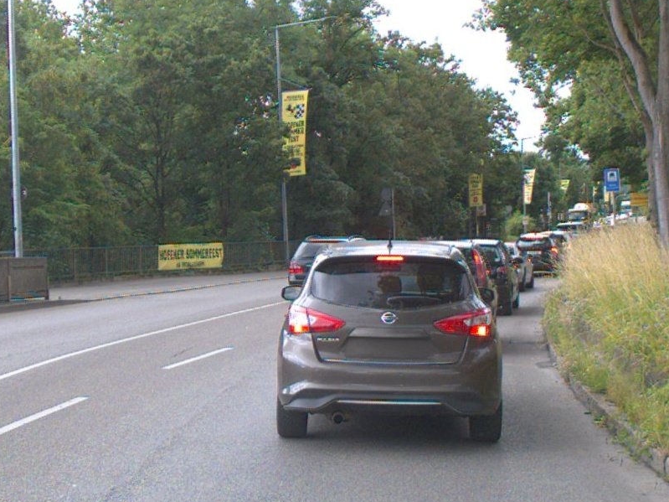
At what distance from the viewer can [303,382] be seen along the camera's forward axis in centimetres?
1018

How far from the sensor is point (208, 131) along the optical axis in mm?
58914

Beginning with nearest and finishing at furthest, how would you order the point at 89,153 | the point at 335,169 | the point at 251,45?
the point at 89,153, the point at 251,45, the point at 335,169

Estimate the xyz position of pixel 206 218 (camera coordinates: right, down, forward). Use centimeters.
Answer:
(-637, -156, 6696)

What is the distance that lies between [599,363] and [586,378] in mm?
195

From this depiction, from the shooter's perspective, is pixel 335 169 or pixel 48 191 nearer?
pixel 48 191

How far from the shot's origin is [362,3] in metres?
76.4

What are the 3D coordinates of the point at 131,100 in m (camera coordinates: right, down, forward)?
(-8.06, -5.69, 53.44)

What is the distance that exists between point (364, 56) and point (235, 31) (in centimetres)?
1683

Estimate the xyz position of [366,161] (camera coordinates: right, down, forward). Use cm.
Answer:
(167, -451, 7175)

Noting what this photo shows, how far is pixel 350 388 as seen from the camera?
10071mm

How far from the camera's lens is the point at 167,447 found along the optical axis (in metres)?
10.1

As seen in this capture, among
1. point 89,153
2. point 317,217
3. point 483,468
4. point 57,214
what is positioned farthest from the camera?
point 317,217

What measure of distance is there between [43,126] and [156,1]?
21166mm

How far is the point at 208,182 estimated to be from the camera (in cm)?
5691

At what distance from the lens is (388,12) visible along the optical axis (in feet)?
252

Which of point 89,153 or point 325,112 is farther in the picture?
point 325,112

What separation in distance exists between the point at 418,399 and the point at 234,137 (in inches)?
1832

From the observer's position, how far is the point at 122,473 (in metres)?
9.02

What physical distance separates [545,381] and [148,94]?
1666 inches

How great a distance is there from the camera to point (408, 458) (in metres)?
9.82

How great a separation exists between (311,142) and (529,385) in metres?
52.1

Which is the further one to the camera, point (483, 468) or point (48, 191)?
point (48, 191)
